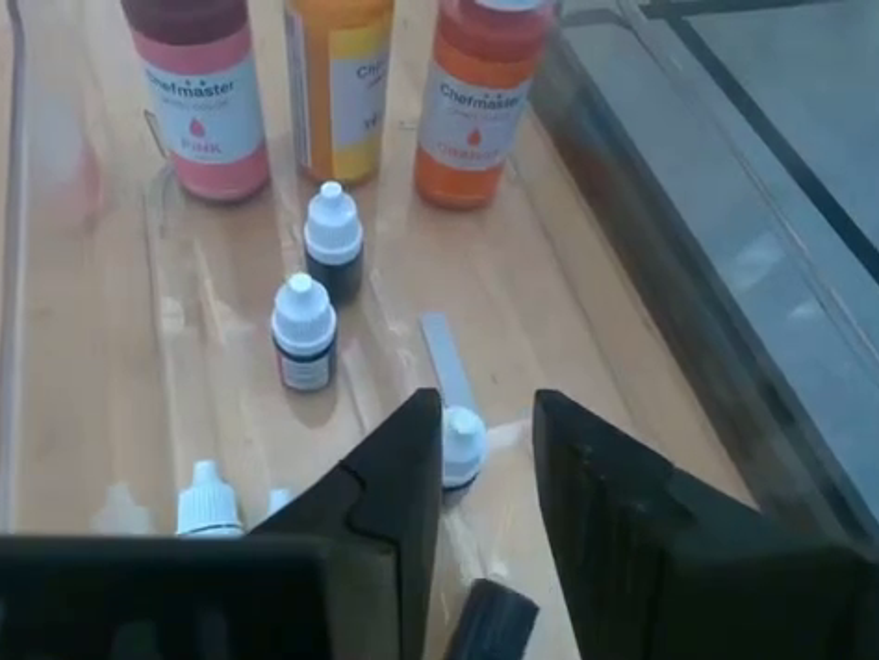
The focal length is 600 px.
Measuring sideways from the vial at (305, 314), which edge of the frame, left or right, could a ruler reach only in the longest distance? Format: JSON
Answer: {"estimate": "right"}
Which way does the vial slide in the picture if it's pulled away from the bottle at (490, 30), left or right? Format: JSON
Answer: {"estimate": "left"}
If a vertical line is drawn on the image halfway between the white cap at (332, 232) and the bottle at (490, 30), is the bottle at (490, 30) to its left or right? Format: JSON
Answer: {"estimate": "right"}
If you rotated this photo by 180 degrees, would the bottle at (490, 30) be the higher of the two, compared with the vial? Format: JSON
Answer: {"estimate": "no"}
